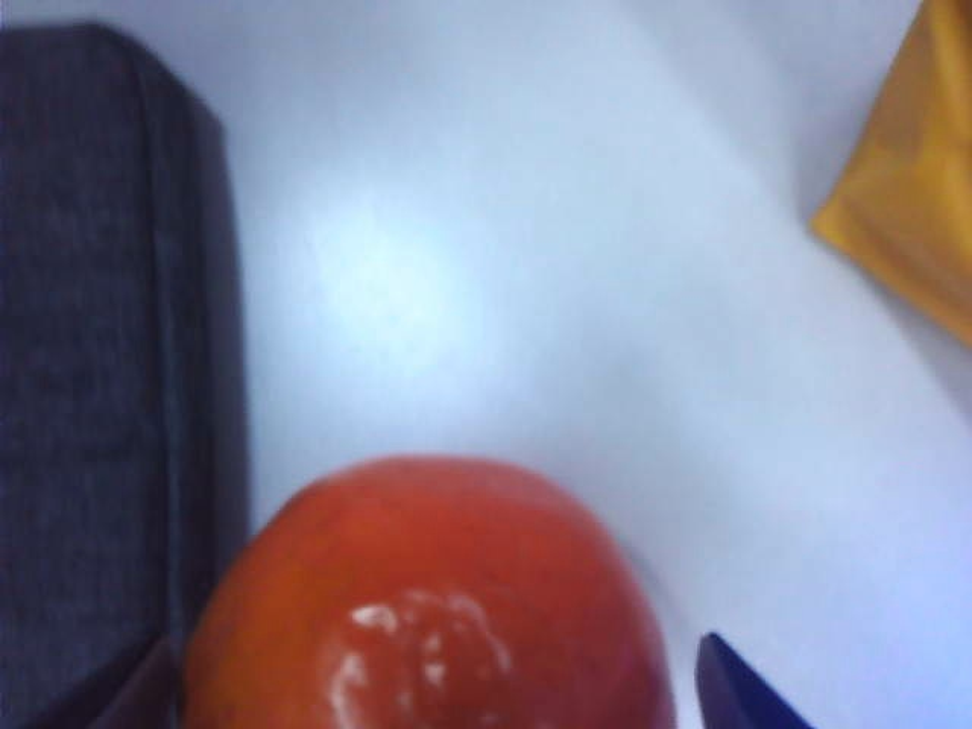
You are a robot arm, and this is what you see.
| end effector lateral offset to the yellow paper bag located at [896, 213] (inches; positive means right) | 3.2 |
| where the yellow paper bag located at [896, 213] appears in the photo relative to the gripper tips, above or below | above |
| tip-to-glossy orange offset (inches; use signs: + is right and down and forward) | 0.0, -0.3, 0.0 |
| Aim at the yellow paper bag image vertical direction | up |
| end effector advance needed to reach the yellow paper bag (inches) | 2.4 |
